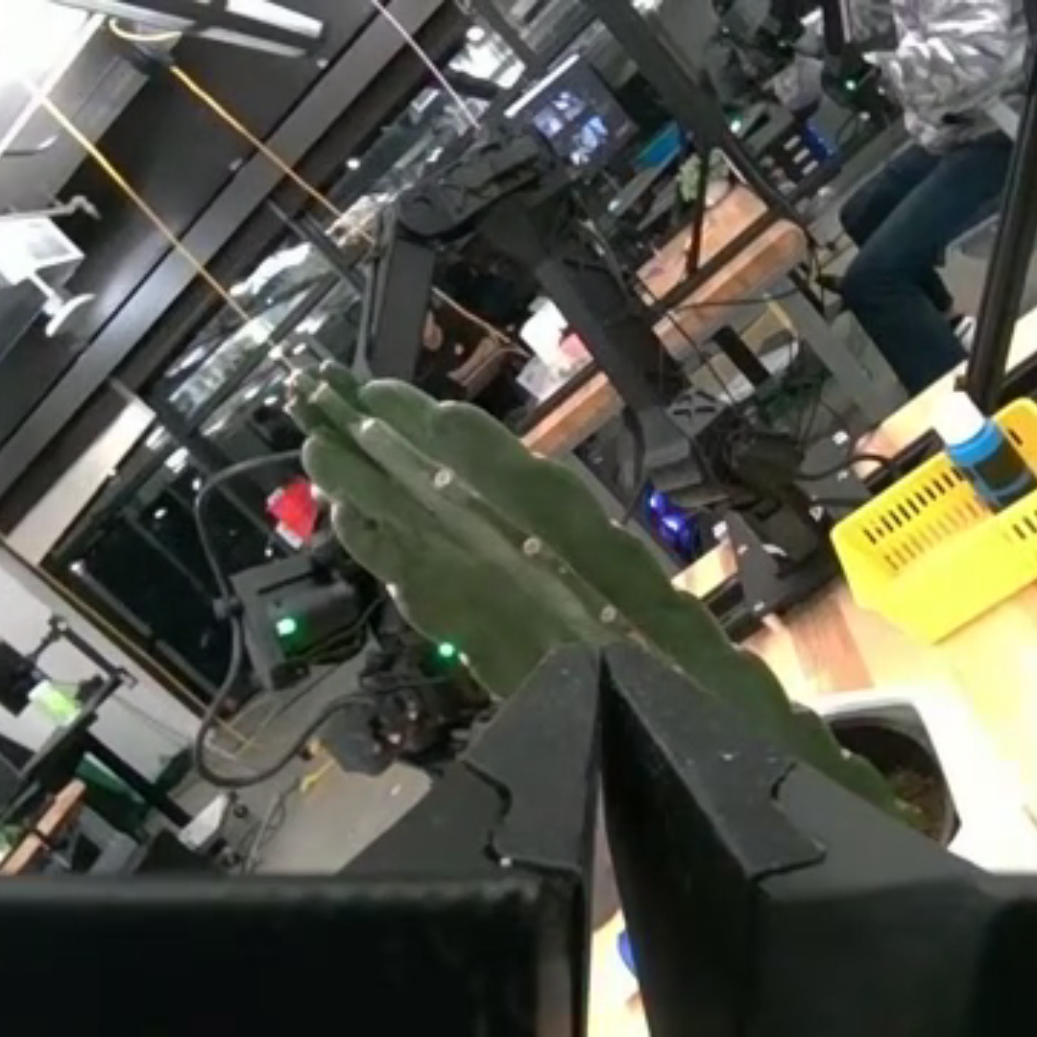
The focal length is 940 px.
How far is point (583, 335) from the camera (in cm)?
70.2
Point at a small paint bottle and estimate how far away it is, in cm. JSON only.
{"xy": [983, 450], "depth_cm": 56.9}
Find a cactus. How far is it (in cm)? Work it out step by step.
Location: (470, 519)
Edges: (496, 696), (644, 547)
Apparent size = sqrt((644 - 496)^2 + (696 - 547)^2) = 210 px
Actual size ≈ 6.7 cm
Depth = focal length * actual size / apparent size = 940 * 6.7 / 210 = 30.0 cm
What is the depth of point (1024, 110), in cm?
59.4
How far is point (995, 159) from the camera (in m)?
2.019
